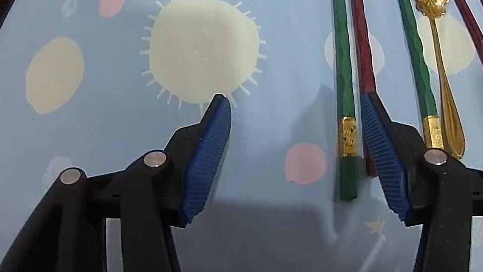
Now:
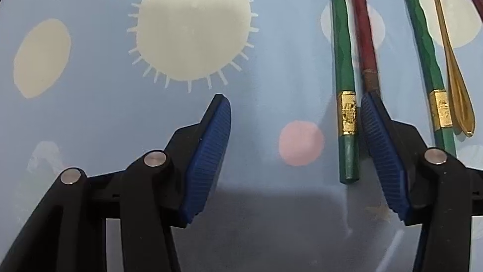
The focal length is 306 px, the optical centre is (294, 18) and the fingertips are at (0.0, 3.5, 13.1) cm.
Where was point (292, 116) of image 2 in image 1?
[296, 138]
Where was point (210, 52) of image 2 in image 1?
[220, 77]
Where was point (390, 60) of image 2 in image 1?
[388, 86]
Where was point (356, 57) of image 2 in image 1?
[356, 84]
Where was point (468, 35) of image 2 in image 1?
[462, 63]
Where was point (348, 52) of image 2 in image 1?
[349, 80]
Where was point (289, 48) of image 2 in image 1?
[294, 75]
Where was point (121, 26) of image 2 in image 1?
[134, 48]
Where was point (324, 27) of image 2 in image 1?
[327, 55]
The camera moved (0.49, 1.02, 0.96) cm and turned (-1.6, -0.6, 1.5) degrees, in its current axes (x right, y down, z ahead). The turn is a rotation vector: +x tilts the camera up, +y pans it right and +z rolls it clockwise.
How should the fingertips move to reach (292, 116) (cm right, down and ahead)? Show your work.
Same point in image 1: (296, 138)
Lens distortion: too large to triangulate
Estimated depth ≈ 12.5 cm
Right of the camera = (x − centre x) × depth / focal length = (292 − 294) × 12.5 / 306 = -0.1 cm
Down from the camera = (y − centre y) × depth / focal length = (116 − 18) × 12.5 / 306 = 4.0 cm
Offset = (right, down, depth) − fingertips = (-0.1, 4.0, 12.5) − (0.0, 3.5, 13.1) = (-0.1, 0.5, -0.6) cm
Between the fingers? yes
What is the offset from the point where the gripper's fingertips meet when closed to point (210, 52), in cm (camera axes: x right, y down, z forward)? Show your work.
Same point in image 1: (220, 77)
Lens distortion: small
With the camera's turn undone = (220, 77) rotated by (1.6, 0.6, -1.5) degrees = (225, 70)
Parallax in y = 70 − 52 = 18 px
Pixels from centre = 70 − 18 = 52 px
Depth = (focal length × move down − pixels from centre × move ahead) / parallax = (306 × 1.02 − 52 × 0.96) / 18 = (312.12 − 49.92) / 18 = 262.2 / 18 = 14.6 cm
Right of the camera ≈ -4.2 cm
Down from the camera ≈ 1.7 cm
Offset = (right, down, depth) − fingertips = (-4.2, 1.7, 14.6) − (0.0, 3.5, 13.1) = (-4.2, -1.8, 1.5) cm
Between the fingers? no
